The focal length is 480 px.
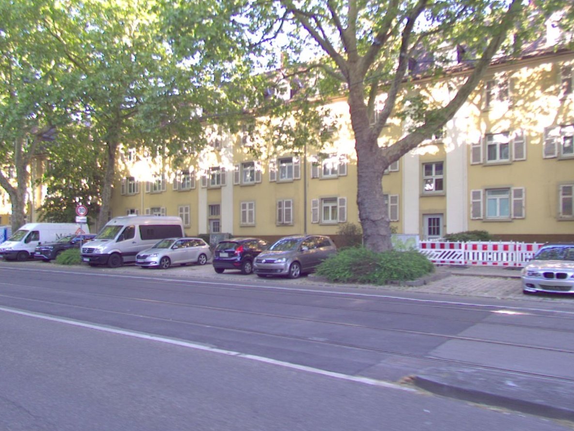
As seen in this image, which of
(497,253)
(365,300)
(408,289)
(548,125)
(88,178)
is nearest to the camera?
(365,300)

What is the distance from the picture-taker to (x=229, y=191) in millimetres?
36577

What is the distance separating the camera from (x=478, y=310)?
30.4 ft

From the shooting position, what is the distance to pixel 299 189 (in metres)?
33.1

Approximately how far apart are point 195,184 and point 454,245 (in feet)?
76.2

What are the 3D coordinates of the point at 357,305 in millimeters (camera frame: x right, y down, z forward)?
(1425, 1788, 9883)

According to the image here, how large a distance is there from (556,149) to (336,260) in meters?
14.9

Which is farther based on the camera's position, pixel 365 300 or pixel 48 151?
pixel 48 151

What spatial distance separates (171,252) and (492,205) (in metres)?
17.1

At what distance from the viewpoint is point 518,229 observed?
25.6m

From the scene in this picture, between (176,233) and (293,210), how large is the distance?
31.2ft

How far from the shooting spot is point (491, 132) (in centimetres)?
2651

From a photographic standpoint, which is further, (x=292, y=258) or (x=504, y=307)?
(x=292, y=258)

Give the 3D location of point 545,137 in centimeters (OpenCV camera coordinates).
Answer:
(1289, -377, 2509)

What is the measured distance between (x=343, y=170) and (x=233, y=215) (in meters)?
9.69

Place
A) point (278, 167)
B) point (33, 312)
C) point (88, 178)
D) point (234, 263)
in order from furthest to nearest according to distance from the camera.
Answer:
point (88, 178), point (278, 167), point (234, 263), point (33, 312)

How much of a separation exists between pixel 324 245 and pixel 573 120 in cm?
1456

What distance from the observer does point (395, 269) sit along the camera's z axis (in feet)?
50.5

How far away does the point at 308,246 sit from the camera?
742 inches

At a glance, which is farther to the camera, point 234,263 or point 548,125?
point 548,125

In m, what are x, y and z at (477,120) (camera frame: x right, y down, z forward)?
(10.25, -4.98, 26.97)

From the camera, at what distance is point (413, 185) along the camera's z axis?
28.6 m

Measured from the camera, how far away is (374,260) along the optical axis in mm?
15872
